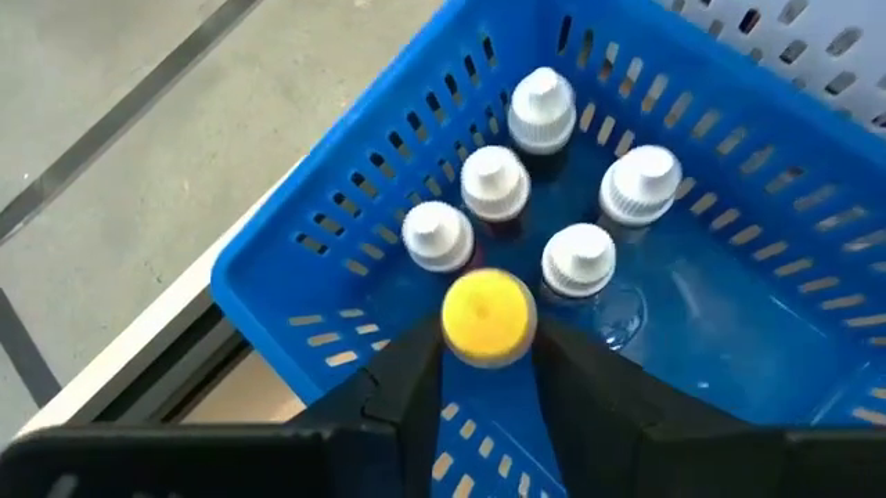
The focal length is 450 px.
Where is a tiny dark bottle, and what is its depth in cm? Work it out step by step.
Position in the image: (543, 98)
Endpoints: (508, 117), (572, 131)
Size in the image = sqrt((572 - 508)^2 + (131 - 117)^2) = 66 px
Actual size ≈ 1.7 cm
Distance from the camera = focal length * actual size / size in the image = 450 * 1.7 / 66 = 11.6 cm
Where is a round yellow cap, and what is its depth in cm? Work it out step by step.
Position in the image: (490, 318)
Endpoints: (489, 269), (489, 367)
Size in the image = 367 - 269 = 98 px
Actual size ≈ 1.9 cm
Distance from the camera = focal length * actual size / size in the image = 450 * 1.9 / 98 = 8.7 cm
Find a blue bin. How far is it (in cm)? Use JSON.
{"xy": [762, 338], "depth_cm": 12.8}
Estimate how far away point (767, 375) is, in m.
0.13
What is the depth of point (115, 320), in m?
1.11
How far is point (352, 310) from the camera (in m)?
0.14
